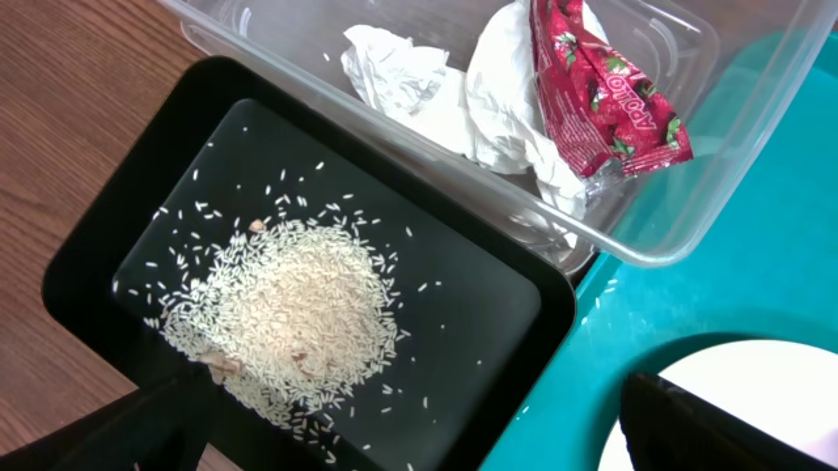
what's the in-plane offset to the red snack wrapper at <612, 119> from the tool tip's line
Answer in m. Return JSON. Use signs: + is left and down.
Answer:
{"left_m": -0.095, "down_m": -0.032}
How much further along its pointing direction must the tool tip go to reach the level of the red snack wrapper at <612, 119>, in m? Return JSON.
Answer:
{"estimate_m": 0.143}
